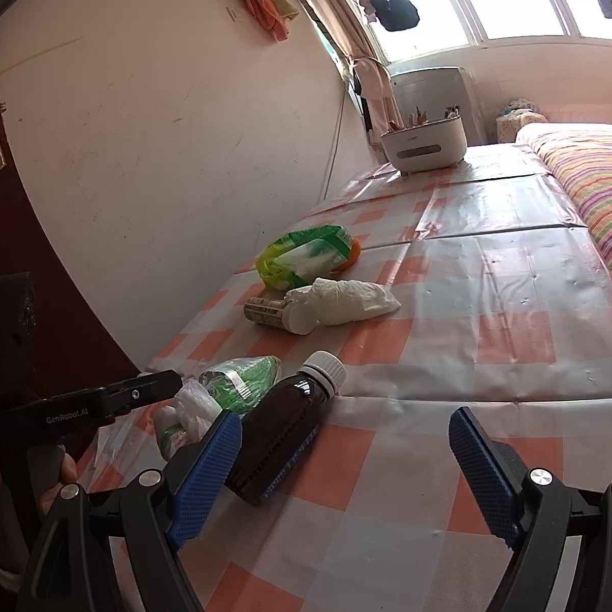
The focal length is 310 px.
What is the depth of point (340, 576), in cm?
12.3
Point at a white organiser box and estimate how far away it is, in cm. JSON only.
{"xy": [426, 142], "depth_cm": 60.8}
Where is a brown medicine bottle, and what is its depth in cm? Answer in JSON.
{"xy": [287, 432], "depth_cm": 18.0}
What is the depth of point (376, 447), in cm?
18.0
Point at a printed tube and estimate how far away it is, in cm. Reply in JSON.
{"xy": [266, 311], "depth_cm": 32.4}
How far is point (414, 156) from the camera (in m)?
0.649
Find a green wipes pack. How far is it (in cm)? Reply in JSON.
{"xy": [307, 254], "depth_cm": 34.8}
